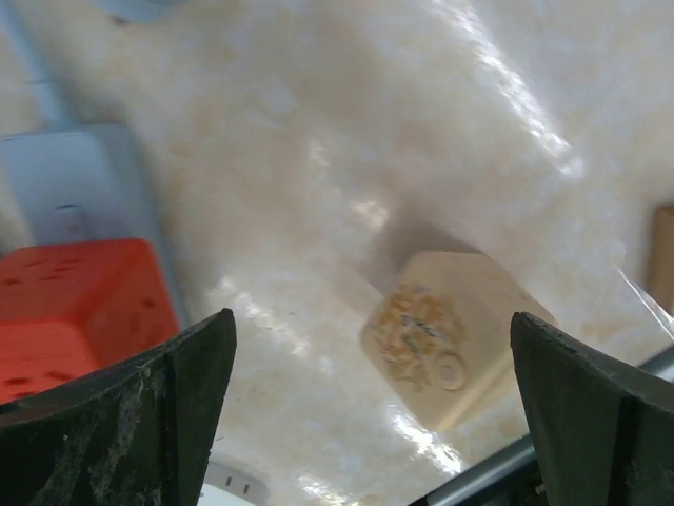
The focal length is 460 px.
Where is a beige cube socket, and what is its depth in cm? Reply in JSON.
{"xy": [435, 331], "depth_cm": 17.8}
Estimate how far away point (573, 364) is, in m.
0.10
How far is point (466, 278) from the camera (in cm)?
17.8
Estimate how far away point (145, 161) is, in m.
0.21
